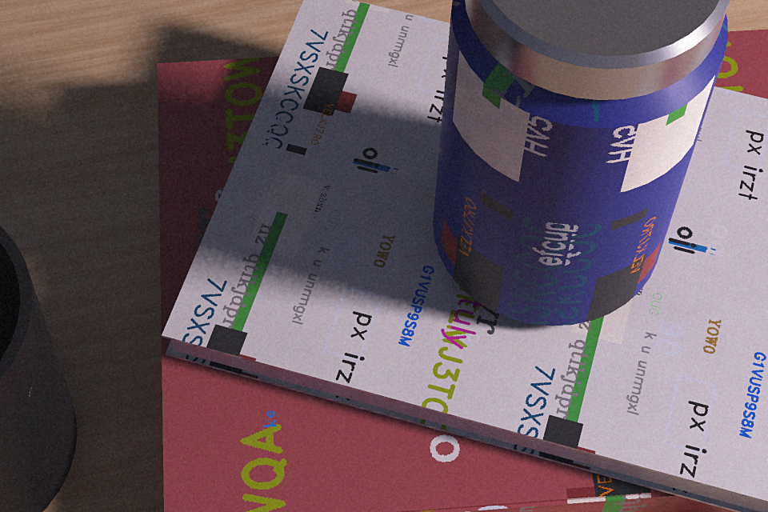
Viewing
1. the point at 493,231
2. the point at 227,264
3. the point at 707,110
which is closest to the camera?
the point at 493,231

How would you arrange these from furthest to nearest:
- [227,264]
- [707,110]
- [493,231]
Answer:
1. [707,110]
2. [227,264]
3. [493,231]

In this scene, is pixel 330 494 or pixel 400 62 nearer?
pixel 330 494

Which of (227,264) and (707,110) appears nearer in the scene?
(227,264)

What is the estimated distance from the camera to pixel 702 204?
0.459 meters

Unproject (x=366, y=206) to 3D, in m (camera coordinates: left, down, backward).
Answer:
(0.005, -0.014, -0.456)

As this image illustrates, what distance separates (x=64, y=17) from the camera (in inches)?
21.19

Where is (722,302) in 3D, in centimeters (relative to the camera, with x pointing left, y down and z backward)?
(-9.6, 1.3, -44.1)

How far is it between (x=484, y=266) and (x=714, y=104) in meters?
0.109

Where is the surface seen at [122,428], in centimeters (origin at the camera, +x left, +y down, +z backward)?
(7.7, 5.1, -45.7)

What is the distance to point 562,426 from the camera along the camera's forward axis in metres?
0.420

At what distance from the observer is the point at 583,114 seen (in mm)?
351

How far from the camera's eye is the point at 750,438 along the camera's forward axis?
1.375ft

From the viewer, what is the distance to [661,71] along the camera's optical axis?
0.342 metres

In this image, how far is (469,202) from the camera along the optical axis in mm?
400

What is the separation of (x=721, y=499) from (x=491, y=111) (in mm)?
133

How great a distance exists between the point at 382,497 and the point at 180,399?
6.3 cm

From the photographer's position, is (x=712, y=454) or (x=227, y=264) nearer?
(x=712, y=454)

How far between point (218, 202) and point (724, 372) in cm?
15.7

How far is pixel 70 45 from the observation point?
1.745 feet

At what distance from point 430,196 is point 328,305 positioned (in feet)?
0.156

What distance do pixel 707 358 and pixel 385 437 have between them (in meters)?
0.092

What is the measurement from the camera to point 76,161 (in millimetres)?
506
